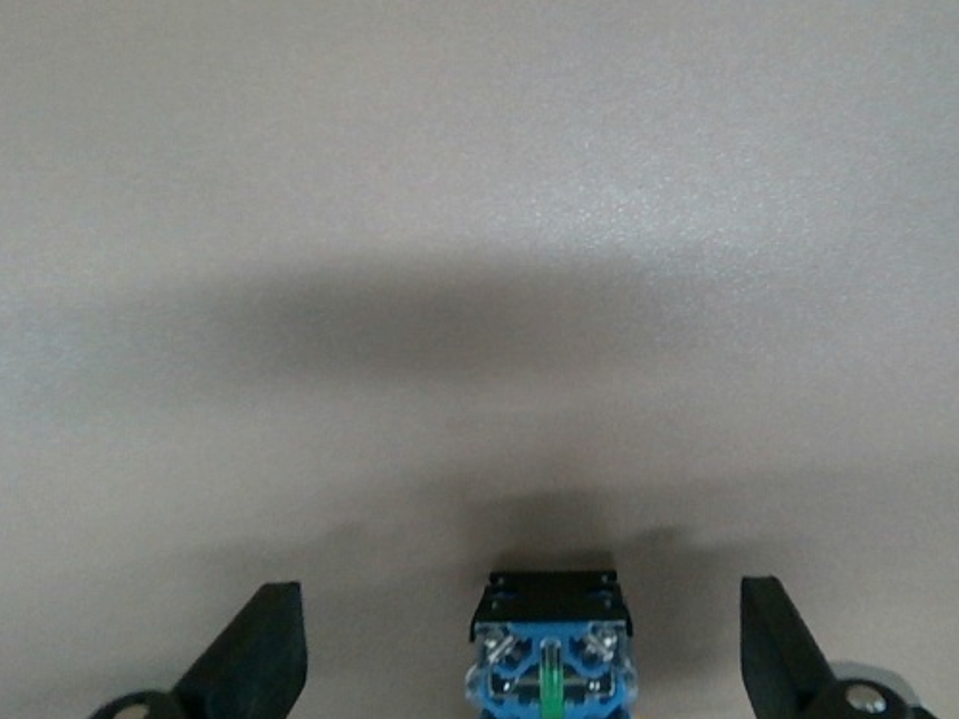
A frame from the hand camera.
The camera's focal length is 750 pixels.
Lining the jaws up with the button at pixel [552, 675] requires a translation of 0.7 cm to the right and 1.5 cm down.
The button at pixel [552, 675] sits 15.9 cm from the camera.
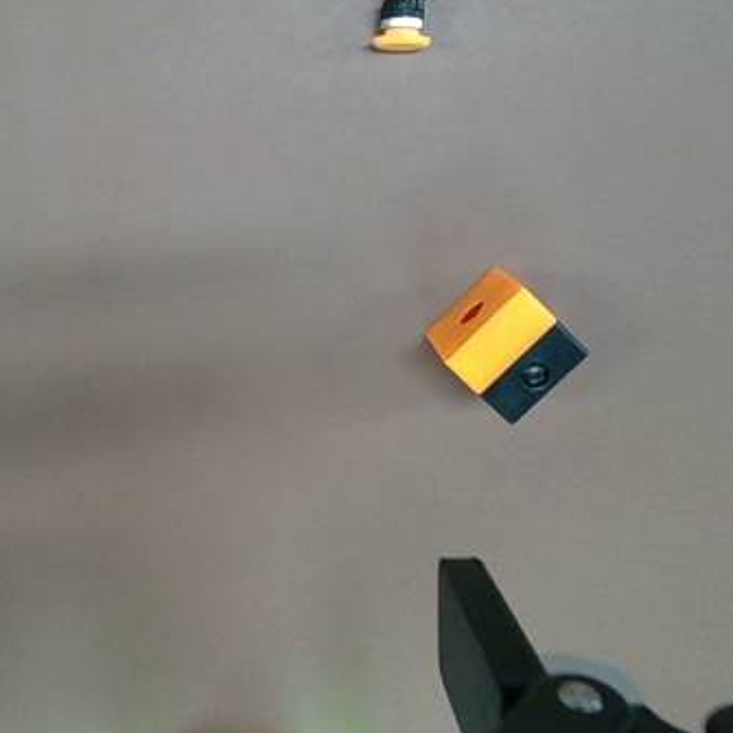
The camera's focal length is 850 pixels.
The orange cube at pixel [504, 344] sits 55.2 cm from the camera.
